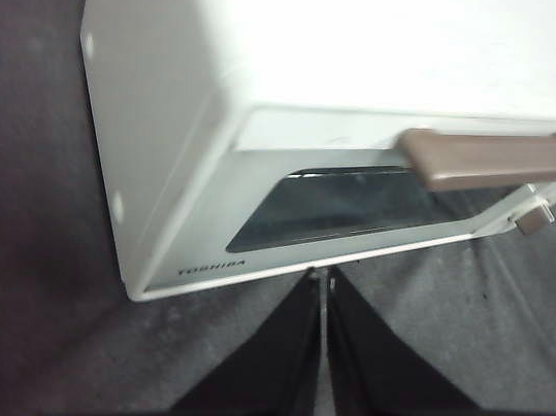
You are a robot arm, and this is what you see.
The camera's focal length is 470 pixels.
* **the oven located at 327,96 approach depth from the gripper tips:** 4 centimeters.
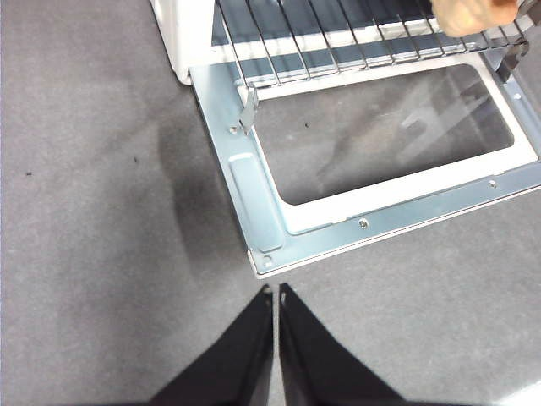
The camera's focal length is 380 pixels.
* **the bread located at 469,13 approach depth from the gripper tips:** 19 centimeters.
